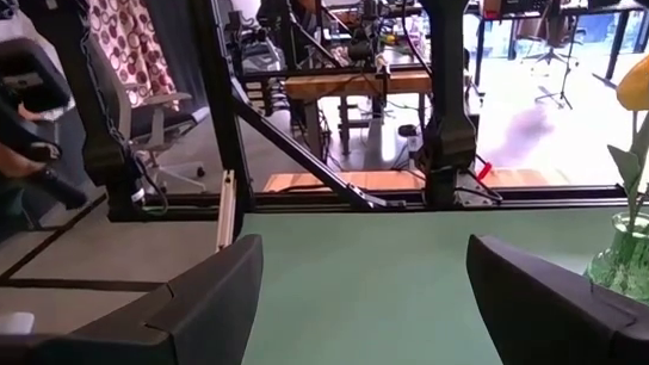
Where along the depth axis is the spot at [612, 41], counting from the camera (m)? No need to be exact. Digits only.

3.7

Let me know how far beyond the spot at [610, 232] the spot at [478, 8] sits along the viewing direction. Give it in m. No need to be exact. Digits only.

3.0

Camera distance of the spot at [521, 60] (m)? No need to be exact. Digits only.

3.8

